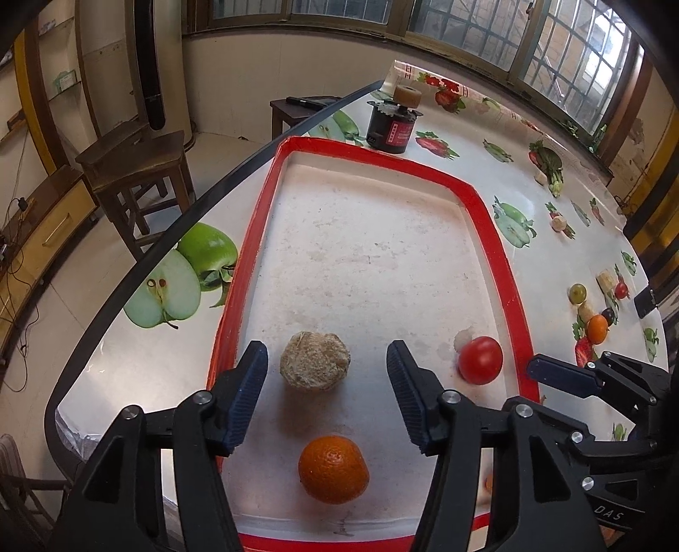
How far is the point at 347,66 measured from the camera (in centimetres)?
102.7

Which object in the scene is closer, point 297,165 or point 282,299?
point 282,299

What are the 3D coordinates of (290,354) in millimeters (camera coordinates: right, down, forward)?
(-18, 36, 122)

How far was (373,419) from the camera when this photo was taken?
0.135 m

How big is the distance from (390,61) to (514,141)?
89.4 cm

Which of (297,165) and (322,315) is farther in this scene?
(297,165)

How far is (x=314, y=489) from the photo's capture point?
0.085 metres

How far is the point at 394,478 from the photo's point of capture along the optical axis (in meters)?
0.116

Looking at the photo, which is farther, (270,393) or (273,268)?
(273,268)

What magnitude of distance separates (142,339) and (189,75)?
6.686 ft

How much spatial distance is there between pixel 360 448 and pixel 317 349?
0.215 ft

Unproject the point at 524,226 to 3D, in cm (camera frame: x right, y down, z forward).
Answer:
(26.9, -7.0, 27.5)

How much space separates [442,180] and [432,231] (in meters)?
0.067

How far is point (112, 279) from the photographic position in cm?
90.0

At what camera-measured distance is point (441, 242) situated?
220 millimetres

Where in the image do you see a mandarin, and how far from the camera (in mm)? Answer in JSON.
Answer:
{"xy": [333, 469], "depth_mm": 89}

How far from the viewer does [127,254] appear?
0.981m

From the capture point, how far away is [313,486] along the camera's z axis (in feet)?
0.282
